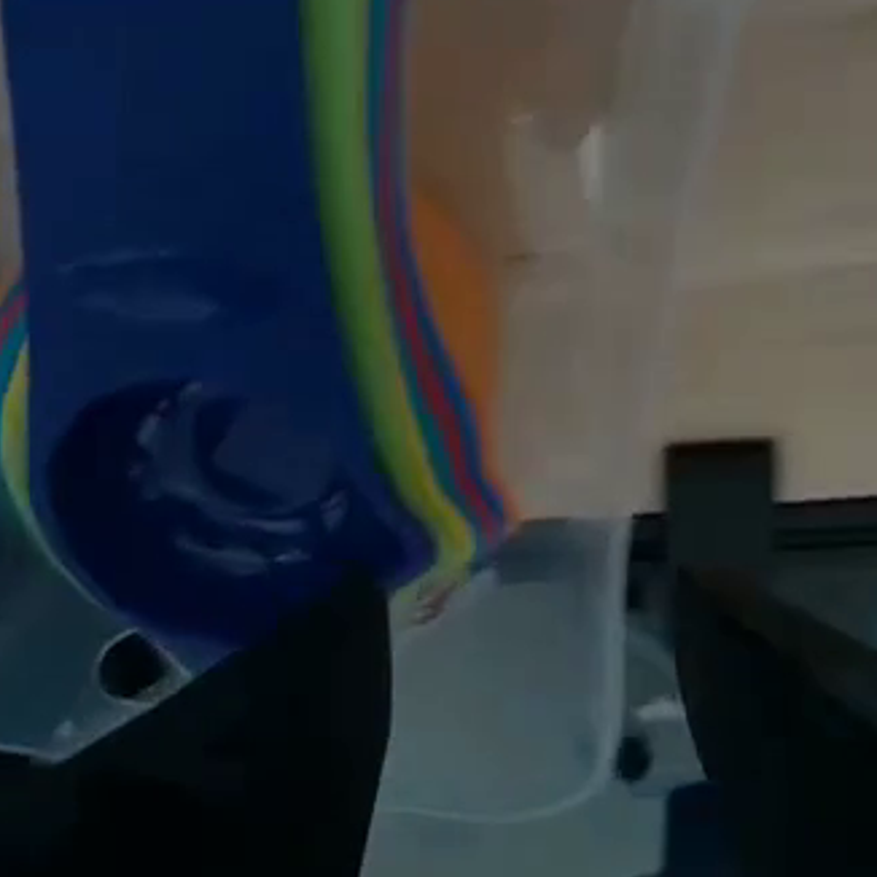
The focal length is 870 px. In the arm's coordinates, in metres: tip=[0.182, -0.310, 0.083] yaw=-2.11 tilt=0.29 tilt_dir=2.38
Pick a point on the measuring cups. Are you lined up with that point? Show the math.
Measuring cups: at (232, 286)
Where the gripper would land: (544, 278)
Error right in the picture ~ -0.040 m
Error up in the picture ~ 0.033 m
Picture right, in the arm's axes = (cos(yaw), sin(yaw)) = (cos(-2.11), sin(-2.11)) = (-0.513, -0.858)
Picture up, in the arm's axes = (-sin(yaw), cos(yaw)) = (0.858, -0.513)
Move = error right * picture right + error up * picture up = -0.040 * (-0.513, -0.858) + 0.033 * (0.858, -0.513) = (0.049, 0.017) m
Target = tip + move = (0.182, -0.310) + (0.049, 0.017) = (0.231, -0.293) m
Distance to move = sqrt(0.049**2 + 0.017**2) = 0.052 m
Lined up (within 0.02 m)? 0.052 >= 0.02, so no
